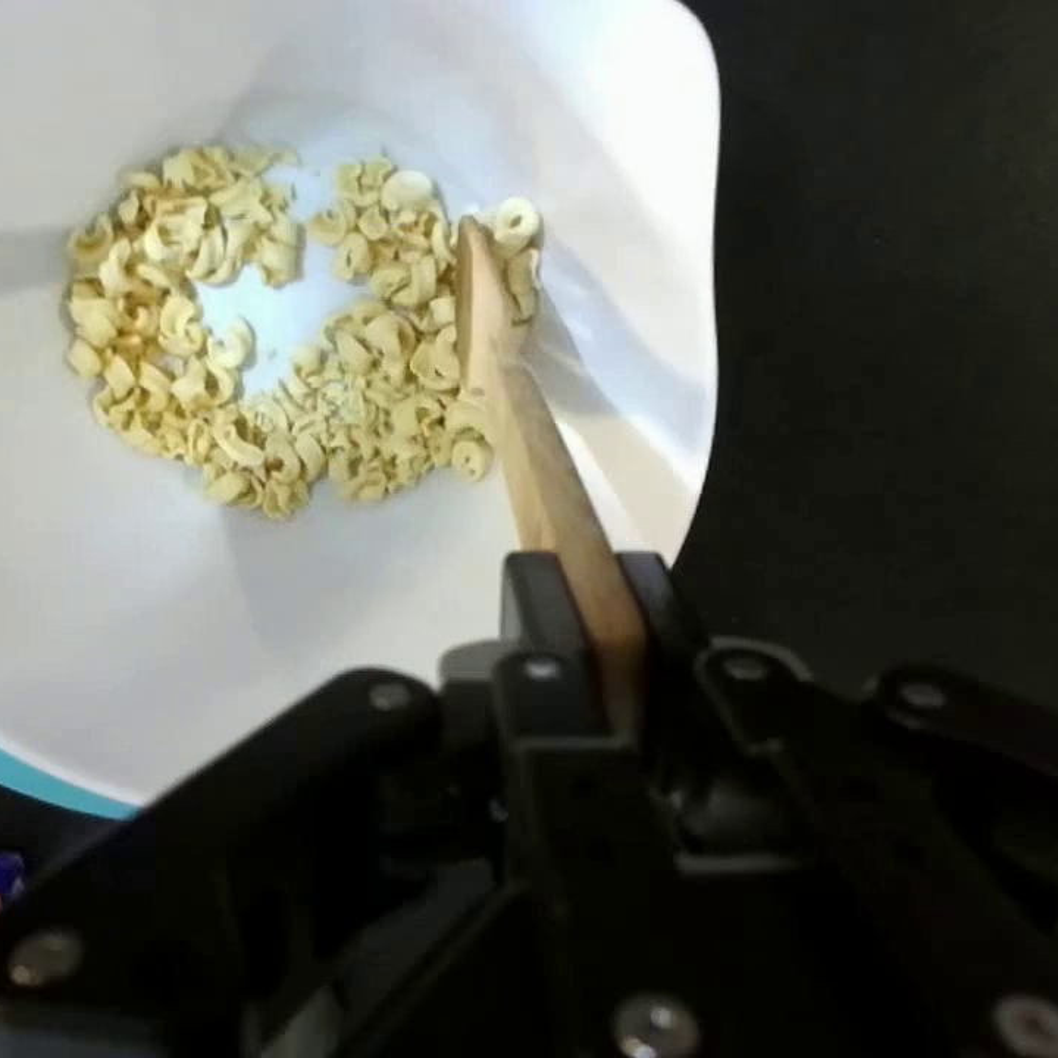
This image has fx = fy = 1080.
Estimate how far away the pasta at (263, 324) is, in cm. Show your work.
Real size ≈ 15.3 cm
Opposite edges: (233, 151), (297, 511)
Size in pixels = √((297 − 233)² + (511 − 151)²) = 366 px
Depth = focal length × real size ÷ size in pixels = 1080 × 15.3 ÷ 366 = 45.1 cm
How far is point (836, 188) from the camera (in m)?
0.422
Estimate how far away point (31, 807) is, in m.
0.606
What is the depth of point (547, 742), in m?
0.107
